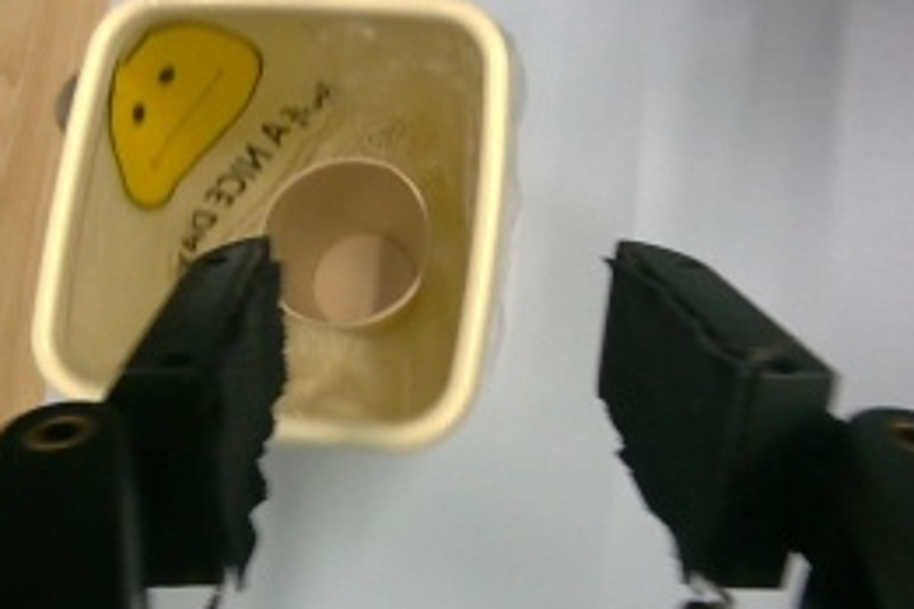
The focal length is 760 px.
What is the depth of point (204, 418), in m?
0.077
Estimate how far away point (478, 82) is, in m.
0.274
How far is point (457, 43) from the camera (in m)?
0.273
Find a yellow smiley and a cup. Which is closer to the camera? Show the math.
Yellow smiley: at (187, 75), depth ~ 32.0 cm
Cup: at (348, 211), depth ~ 36.4 cm
Compare the depths: 32.0 < 36.4
Closer to the camera: yellow smiley
